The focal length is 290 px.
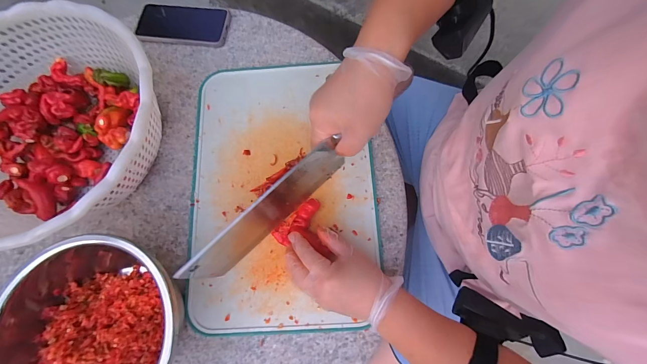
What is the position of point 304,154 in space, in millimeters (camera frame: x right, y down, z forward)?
(-30, -43, 440)

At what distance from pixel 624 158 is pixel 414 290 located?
0.351 meters

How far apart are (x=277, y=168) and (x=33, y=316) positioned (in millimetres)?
376

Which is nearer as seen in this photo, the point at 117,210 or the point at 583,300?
the point at 583,300

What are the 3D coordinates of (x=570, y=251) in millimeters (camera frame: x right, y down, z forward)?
(158, 45, 183)

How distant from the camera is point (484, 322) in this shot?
31.0 cm

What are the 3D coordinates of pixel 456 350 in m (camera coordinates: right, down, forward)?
(0.132, 0.168, 0.285)

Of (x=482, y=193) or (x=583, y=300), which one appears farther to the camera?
(x=482, y=193)

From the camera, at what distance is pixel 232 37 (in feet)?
1.673

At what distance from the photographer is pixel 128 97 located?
43.1 cm

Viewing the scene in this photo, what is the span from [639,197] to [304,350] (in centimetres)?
36.4

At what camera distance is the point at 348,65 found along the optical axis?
26.5 centimetres

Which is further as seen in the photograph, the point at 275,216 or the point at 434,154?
the point at 434,154

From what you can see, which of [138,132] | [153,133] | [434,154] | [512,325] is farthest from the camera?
[434,154]

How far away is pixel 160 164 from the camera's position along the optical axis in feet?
1.483

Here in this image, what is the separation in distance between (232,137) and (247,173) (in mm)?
66

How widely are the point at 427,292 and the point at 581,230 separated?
0.308 meters

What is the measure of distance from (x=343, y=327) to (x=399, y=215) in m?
0.169

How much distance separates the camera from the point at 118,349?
33.3 cm

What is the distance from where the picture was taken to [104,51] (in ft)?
1.480

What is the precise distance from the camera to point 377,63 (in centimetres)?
24.9

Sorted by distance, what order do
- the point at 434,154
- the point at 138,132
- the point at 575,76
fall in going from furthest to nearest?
the point at 434,154, the point at 138,132, the point at 575,76

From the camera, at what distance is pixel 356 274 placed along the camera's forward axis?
12.73 inches
